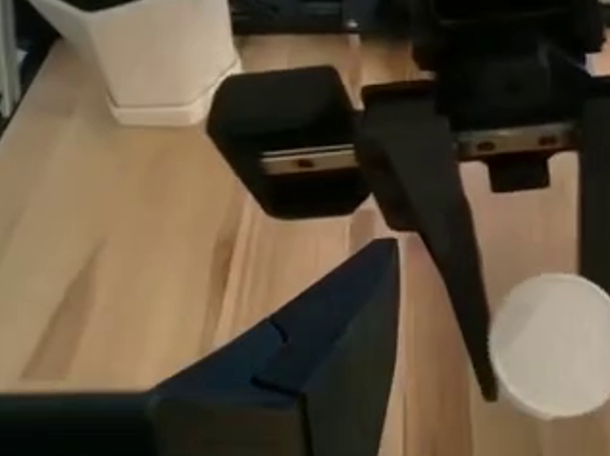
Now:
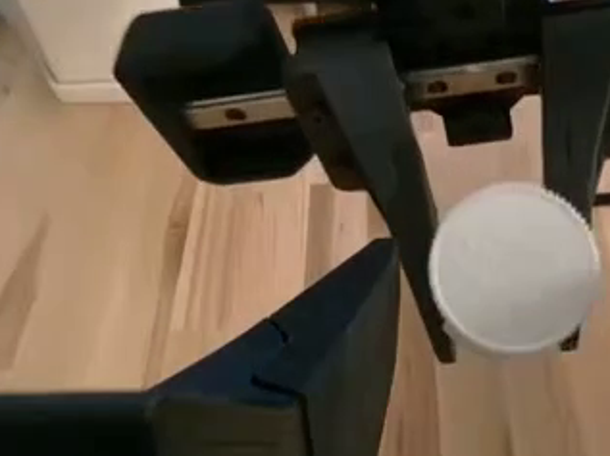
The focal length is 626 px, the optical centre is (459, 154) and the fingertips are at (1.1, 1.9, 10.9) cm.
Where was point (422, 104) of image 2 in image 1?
[470, 158]
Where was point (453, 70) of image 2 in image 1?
[500, 132]
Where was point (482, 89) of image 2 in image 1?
[525, 149]
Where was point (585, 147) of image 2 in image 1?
out of view
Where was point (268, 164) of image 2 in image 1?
[328, 203]
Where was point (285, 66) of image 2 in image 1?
[355, 126]
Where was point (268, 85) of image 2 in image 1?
[336, 141]
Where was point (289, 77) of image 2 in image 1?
[358, 138]
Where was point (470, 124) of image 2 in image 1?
[513, 174]
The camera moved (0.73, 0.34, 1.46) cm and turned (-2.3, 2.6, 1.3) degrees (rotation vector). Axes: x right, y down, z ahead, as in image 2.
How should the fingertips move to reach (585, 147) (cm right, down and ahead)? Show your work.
Match in image 1: out of view, so can't triangulate
Estimated depth ~ 15.6 cm
Right of the camera = (x - centre x) * depth / focal length = (585 - 459) * 15.6 / 626 = 3.1 cm
Down from the camera = (y - centre y) * depth / focal length = (147 - 154) * 15.6 / 626 = -0.2 cm
Offset = (right, down, depth) - fingertips = (3.1, -0.2, 15.6) - (1.1, 1.9, 10.9) = (2.0, -2.1, 4.7) cm
If I closed now, would that point be between the fingertips? no
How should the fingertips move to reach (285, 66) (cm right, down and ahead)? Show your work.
Match in image 1: (355, 126)
Lens distortion: small
With the camera's turn undone = (355, 126) rotated by (2.3, -2.6, -1.3) degrees = (324, 103)
Shift in x = 324 - 285 = 39 px
Pixels from centre = 324 - 459 = -135 px
Depth = (focal length * move right - pixels from centre * move ahead) / shift = (626 * 0.73 - (-135) * 1.46) / 39 = (456.98 - (-197.1)) / 39 = 654.08 / 39 = 16.8 cm
Right of the camera = (x - centre x) * depth / focal length = (285 - 459) * 16.8 / 626 = -4.7 cm
Down from the camera = (y - centre y) * depth / focal length = (66 - 154) * 16.8 / 626 = -2.4 cm
Offset = (right, down, depth) - fingertips = (-4.7, -2.4, 16.8) - (1.1, 1.9, 10.9) = (-5.8, -4.3, 5.9) cm
If I closed now, would that point be between the fingertips? no
